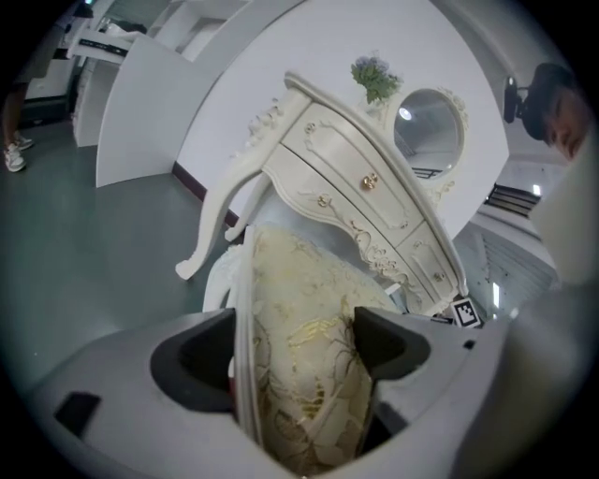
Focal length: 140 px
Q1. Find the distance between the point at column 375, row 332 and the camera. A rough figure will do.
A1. Roughly 75 millimeters.

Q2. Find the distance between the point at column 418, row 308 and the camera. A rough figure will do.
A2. Roughly 425 millimeters.

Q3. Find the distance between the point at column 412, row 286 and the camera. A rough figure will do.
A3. Roughly 393 millimeters.

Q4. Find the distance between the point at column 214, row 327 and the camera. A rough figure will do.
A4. Roughly 67 millimeters.

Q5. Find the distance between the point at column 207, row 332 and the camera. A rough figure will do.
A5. Roughly 61 millimeters.

